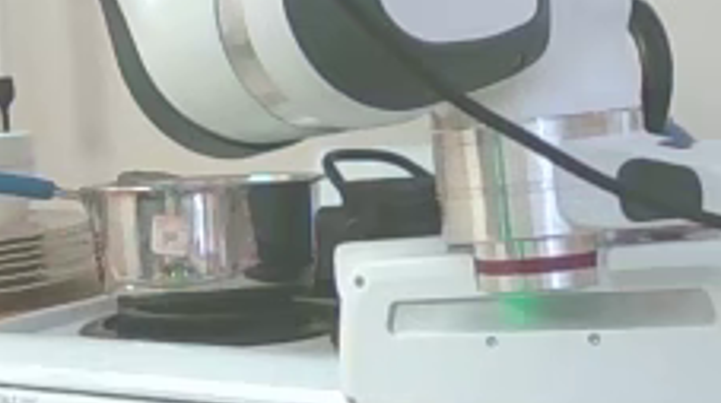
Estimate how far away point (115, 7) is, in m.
0.516
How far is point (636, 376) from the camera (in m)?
0.494
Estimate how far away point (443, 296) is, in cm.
53.7
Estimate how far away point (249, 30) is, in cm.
44.1
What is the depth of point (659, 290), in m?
0.488
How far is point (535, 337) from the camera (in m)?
0.514
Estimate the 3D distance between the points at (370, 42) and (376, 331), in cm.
17.3
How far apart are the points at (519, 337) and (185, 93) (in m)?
0.168
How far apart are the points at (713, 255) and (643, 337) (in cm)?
4.6
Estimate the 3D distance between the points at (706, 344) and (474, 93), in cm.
13.3
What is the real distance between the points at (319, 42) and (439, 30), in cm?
4.1
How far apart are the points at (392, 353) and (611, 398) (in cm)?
9.9
